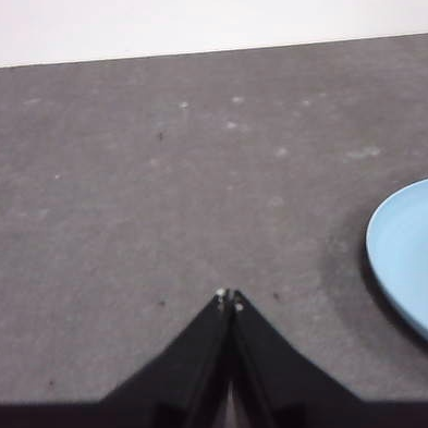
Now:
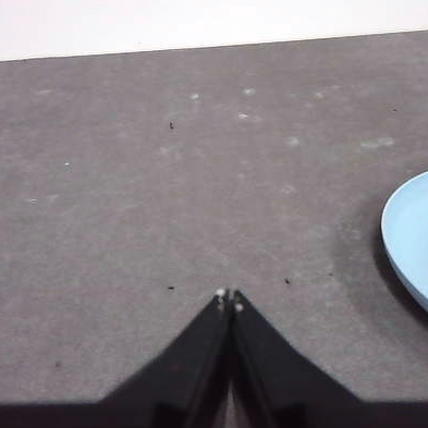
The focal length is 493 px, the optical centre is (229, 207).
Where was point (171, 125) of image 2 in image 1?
[161, 135]
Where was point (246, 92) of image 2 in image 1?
[235, 100]
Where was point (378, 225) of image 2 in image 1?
[364, 238]
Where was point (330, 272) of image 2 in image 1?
[318, 286]
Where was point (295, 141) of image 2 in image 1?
[283, 151]
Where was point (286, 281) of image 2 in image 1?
[275, 295]
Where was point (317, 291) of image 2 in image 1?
[305, 305]
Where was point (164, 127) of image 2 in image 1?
[154, 138]
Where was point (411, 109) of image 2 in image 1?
[396, 117]
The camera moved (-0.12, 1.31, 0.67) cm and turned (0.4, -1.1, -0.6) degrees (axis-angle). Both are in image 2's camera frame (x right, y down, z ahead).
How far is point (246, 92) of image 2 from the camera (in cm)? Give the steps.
Same point in image 1: (235, 100)
Lens distortion: small
With the camera's turn undone = (235, 100) rotated by (-0.4, 1.1, 0.6) degrees = (246, 104)
Shift in y = 104 - 92 = 12 px
Pixels from centre = 104 - 207 = -103 px
Depth = (focal length * move down - pixels from centre * move ahead) / shift = (493 * 1.31 - (-103) * 0.67) / 12 = (645.83 - (-69.01)) / 12 = 714.84 / 12 = 59.6 cm
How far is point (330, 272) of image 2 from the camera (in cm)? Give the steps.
Same point in image 1: (318, 286)
Lens distortion: small
With the camera's turn undone = (318, 286) rotated by (-0.4, 1.1, 0.6) degrees = (327, 291)
Shift in y = 291 - 272 = 19 px
Pixels from centre = 291 - 207 = 84 px
Depth = (focal length * move down - pixels from centre * move ahead) / shift = (493 * 1.31 - 84 * 0.67) / 19 = (645.83 - 56.28) / 19 = 589.55 / 19 = 31.0 cm
